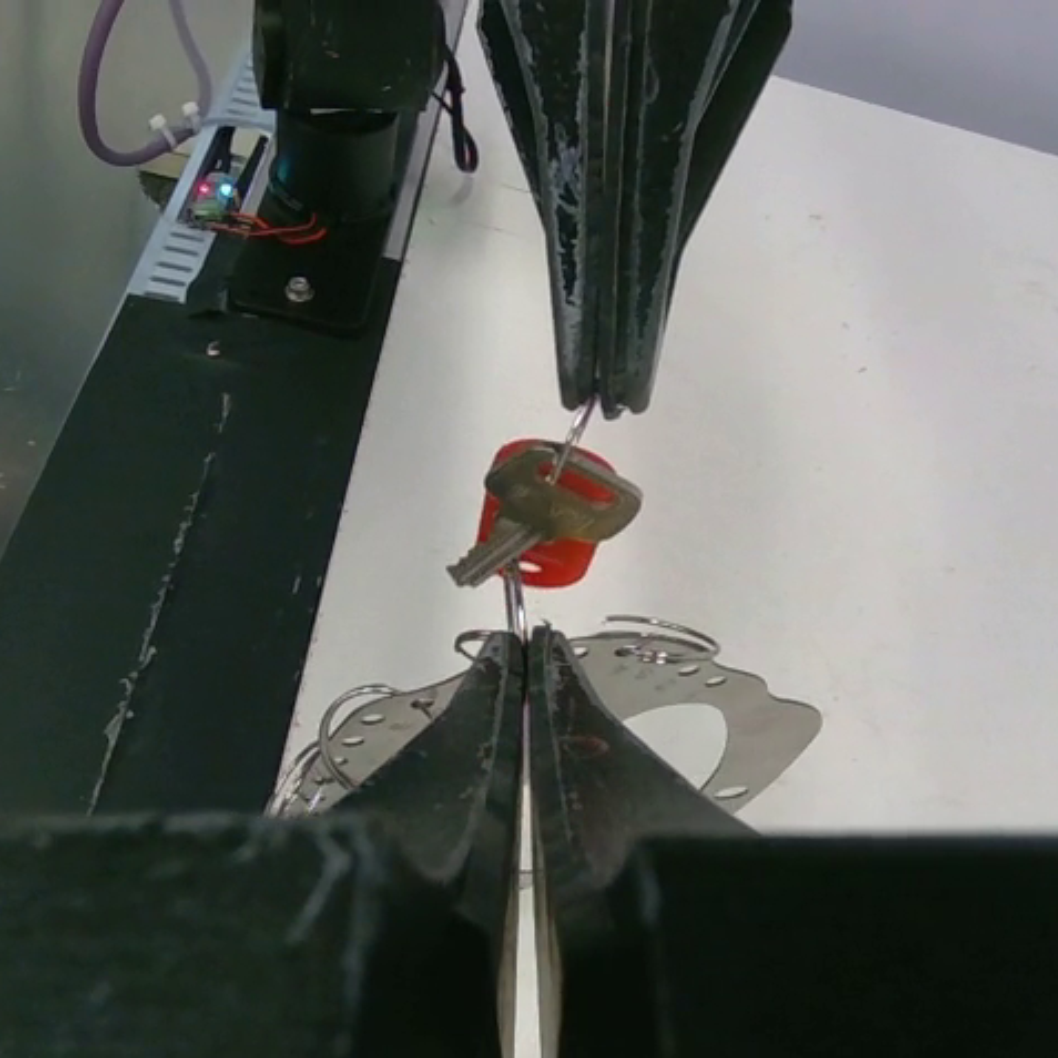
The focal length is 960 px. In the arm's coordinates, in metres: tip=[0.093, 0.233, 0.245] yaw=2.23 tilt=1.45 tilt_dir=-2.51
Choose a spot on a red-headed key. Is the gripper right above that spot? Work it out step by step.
Red-headed key: at (551, 520)
Going straight down, the gripper lands at: (396, 935)
Offset right in the image: about 0.000 m
Offset up in the image: about 0.014 m
Image right, in the arm's axes = (cos(yaw), sin(yaw)) = (cos(2.23), sin(2.23)) = (-0.612, 0.790)
Image up, in the arm's axes = (-sin(yaw), cos(yaw)) = (-0.790, -0.612)
Move = offset right * image right + offset up * image up = 0.000 * (-0.612, 0.790) + 0.014 * (-0.790, -0.612) = (-0.011, -0.009) m
Goal = tip + move = (0.093, 0.233) + (-0.011, -0.009) = (0.082, 0.224) m
Distance to move = sqrt((-0.011)^2 + (-0.009)^2) = 0.014 m
Lined up (within 0.02 m)? 0.014 < 0.02, so yes
